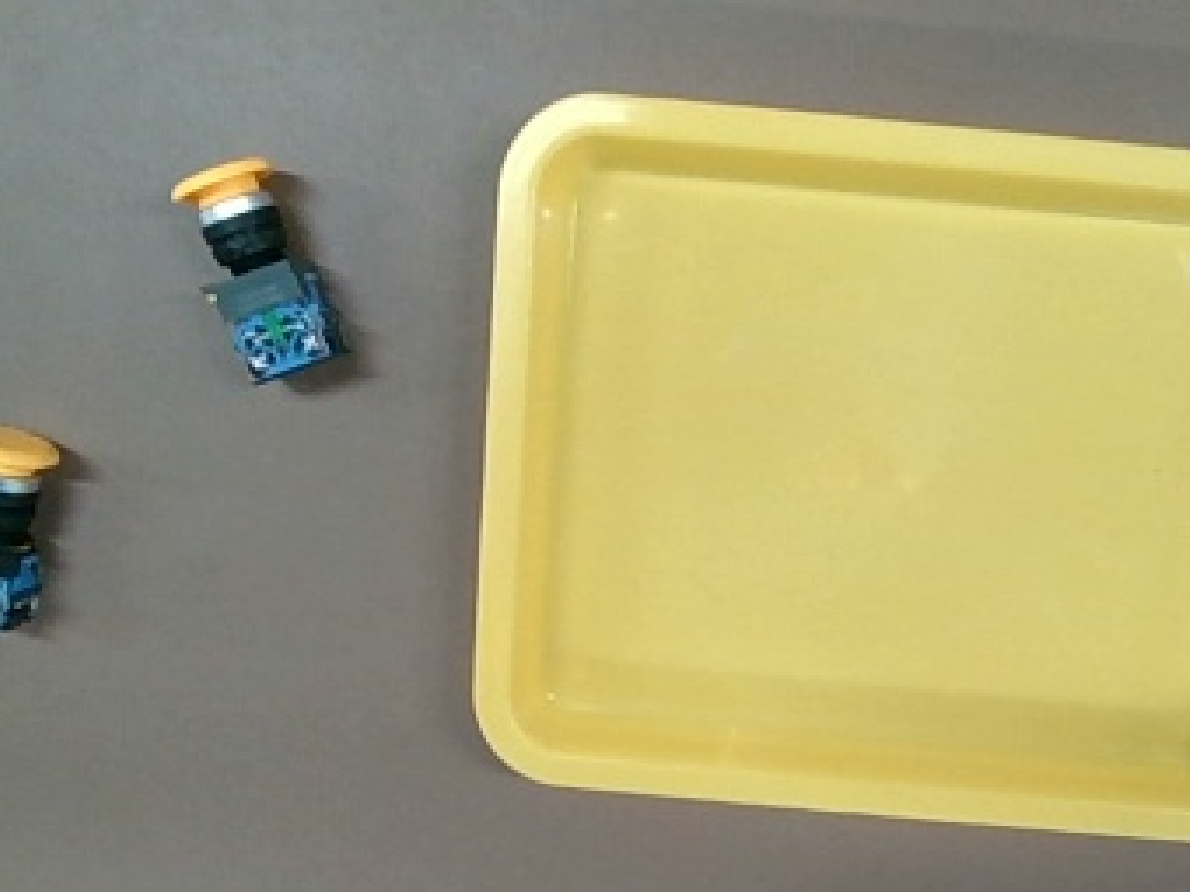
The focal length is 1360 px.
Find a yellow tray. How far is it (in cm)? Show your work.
Location: (922, 470)
Edges: (893, 812), (956, 129)
Apparent size = √((956 − 893)² + (812 − 129)²) = 686 px
Physical size ≈ 26.4 cm
Depth = focal length × physical size / apparent size = 1360 × 26.4 / 686 = 52.3 cm
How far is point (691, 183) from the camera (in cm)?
52.0
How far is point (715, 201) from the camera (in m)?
0.522
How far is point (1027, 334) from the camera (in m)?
0.531
